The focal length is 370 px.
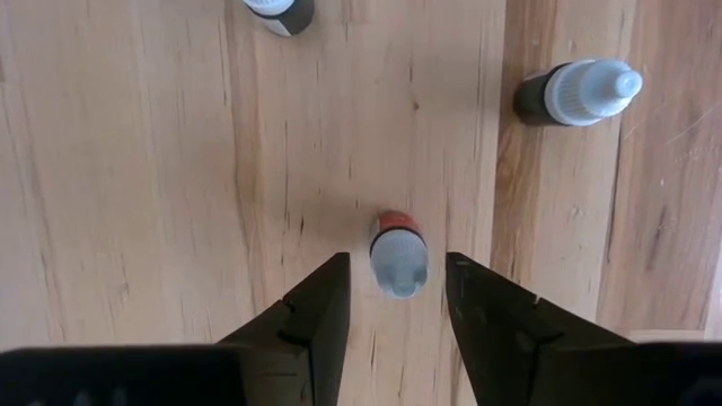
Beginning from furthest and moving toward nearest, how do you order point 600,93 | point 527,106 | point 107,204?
point 107,204, point 527,106, point 600,93

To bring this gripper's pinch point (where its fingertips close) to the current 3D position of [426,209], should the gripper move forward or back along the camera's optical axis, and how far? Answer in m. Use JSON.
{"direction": "forward", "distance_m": 0.030}

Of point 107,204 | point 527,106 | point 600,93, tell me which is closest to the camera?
point 600,93

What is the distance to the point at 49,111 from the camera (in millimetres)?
136

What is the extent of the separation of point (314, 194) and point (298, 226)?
0.01m

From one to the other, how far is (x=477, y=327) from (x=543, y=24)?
0.11 m

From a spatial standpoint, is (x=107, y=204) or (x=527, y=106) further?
(x=107, y=204)

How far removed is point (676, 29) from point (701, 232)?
0.247ft

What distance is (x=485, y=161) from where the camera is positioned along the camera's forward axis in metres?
0.14

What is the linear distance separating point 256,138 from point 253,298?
0.06m

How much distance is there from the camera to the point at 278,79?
132 mm

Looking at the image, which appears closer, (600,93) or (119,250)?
(600,93)

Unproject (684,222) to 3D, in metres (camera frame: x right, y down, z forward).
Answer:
(0.120, 0.007, 0.138)

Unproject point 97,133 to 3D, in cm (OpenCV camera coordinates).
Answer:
(-10.3, -2.7, 13.8)

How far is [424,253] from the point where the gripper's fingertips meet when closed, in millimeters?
8

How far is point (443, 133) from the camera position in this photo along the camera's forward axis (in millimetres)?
134

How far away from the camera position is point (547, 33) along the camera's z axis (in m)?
0.13

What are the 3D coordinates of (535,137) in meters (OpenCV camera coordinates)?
(0.061, -0.025, 0.133)

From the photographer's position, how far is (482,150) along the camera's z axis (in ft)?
0.44

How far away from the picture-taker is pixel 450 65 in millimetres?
130

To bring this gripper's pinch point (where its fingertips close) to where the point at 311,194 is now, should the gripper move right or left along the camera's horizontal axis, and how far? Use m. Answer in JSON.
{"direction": "left", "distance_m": 0.032}

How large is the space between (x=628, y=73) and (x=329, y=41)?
91 mm

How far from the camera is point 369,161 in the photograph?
0.448ft

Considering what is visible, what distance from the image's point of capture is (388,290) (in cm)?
10.0

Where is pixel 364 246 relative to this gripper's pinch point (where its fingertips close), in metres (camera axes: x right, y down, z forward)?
(-0.012, -0.002, 0.033)

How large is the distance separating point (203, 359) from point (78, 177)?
146 millimetres

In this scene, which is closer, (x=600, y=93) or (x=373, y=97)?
(x=600, y=93)
